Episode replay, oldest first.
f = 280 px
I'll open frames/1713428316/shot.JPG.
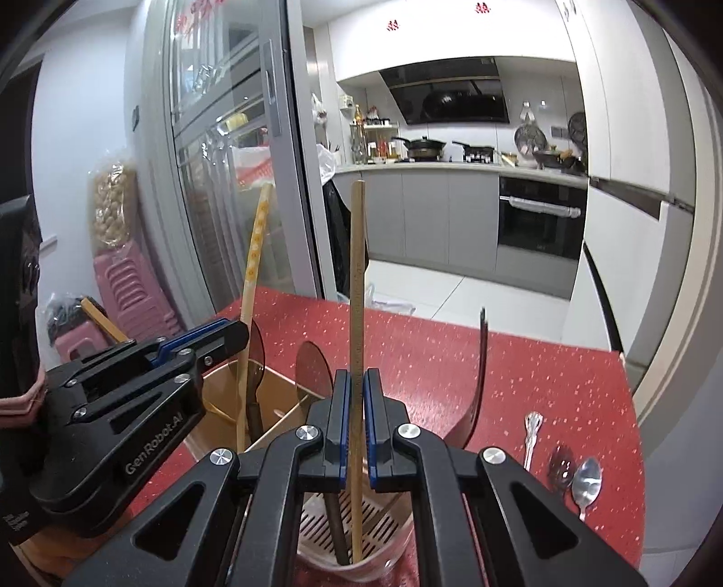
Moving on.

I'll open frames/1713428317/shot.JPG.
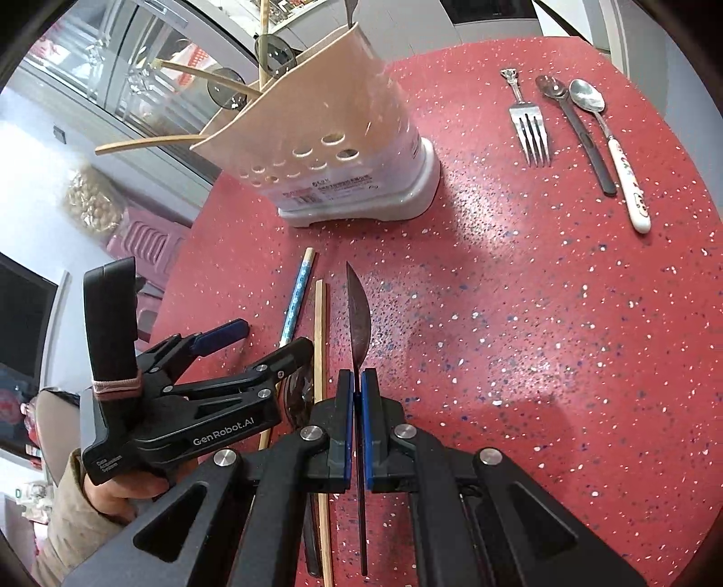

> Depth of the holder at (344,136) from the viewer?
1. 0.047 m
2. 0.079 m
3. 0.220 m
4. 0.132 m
4. 0.132 m
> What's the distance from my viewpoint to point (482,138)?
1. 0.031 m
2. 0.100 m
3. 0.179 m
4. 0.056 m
3. 0.179 m
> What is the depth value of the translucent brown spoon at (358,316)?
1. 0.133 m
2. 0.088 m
1. 0.133 m
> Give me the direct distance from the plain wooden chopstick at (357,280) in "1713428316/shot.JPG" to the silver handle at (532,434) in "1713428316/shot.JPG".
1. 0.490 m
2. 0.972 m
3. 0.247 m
3. 0.247 m
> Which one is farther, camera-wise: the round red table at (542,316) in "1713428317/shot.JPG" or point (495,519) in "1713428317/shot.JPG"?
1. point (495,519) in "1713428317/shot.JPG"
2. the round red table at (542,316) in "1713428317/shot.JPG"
2. the round red table at (542,316) in "1713428317/shot.JPG"
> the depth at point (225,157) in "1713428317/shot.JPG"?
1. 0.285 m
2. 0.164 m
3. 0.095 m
2. 0.164 m
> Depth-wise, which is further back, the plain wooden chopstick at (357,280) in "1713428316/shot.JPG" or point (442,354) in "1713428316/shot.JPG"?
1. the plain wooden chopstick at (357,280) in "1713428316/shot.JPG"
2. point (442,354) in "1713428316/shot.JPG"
2. point (442,354) in "1713428316/shot.JPG"
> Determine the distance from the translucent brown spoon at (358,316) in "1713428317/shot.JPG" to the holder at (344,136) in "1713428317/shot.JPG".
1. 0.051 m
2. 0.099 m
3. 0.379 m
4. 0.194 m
2. 0.099 m
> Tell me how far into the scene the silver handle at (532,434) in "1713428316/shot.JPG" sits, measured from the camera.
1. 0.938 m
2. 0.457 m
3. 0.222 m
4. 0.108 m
3. 0.222 m
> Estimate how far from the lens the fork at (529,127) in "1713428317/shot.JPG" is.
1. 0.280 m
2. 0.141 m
2. 0.141 m
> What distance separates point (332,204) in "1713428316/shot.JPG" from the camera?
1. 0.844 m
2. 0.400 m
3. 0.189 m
1. 0.844 m
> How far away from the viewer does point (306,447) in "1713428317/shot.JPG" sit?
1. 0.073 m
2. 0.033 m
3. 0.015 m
1. 0.073 m
